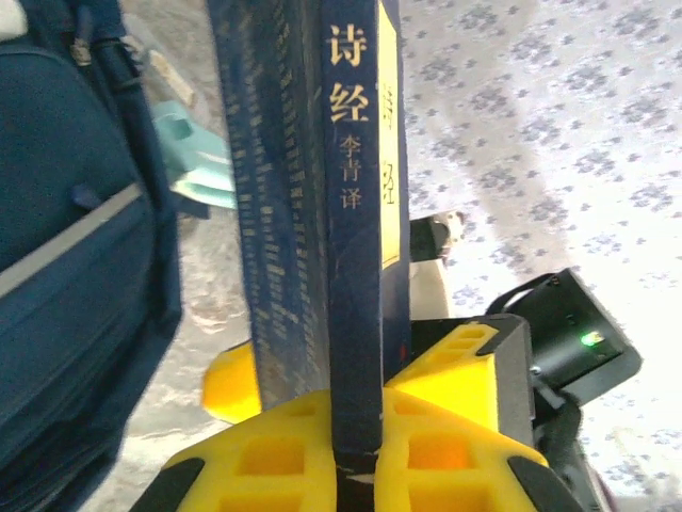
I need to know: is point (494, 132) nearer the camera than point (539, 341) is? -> No
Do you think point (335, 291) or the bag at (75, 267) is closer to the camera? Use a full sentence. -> Of point (335, 291) and the bag at (75, 267), the shallower in depth is point (335, 291).
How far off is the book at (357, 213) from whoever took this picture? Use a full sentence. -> The book at (357, 213) lies at roughly 60 millimetres from the camera.
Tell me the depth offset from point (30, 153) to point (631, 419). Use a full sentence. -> Taking point (30, 153) as the reference, point (631, 419) is farther away by 344 millimetres.
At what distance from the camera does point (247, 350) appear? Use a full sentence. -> Point (247, 350) lies at roughly 216 millimetres from the camera.
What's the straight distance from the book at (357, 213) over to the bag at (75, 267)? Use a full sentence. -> The actual distance between the book at (357, 213) and the bag at (75, 267) is close to 258 millimetres.
